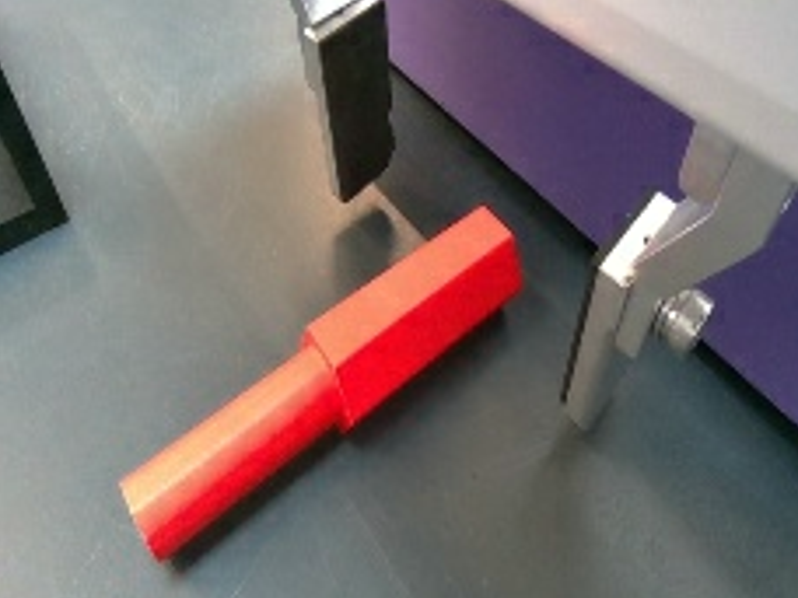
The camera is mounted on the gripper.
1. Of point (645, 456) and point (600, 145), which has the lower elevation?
point (645, 456)
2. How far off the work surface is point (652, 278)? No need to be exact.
approximately 43 mm
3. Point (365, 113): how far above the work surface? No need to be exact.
approximately 22 mm
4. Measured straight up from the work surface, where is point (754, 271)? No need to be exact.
approximately 27 mm
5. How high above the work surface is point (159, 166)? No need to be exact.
approximately 0 mm
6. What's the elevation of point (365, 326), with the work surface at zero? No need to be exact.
approximately 20 mm
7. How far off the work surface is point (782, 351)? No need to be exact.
approximately 16 mm
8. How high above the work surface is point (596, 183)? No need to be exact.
approximately 18 mm
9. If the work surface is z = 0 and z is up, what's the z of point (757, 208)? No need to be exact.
approximately 61 mm
